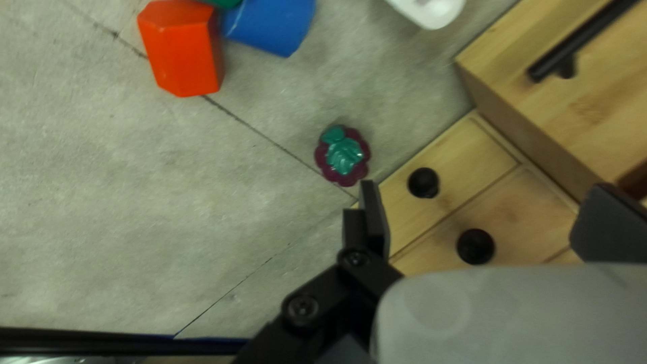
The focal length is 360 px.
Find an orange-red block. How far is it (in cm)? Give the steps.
Pixel: (178, 22)
Edges: (146, 51), (220, 42)
Apparent size = √((220 - 146)² + (51 - 42)²) = 75 px
Real size ≈ 3.8 cm
Distance from the camera = focal length · real size / apparent size = 360 · 3.8 / 75 = 18.2 cm
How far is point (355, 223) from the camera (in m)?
0.129
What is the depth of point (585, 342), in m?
0.064
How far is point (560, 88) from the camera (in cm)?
24.2
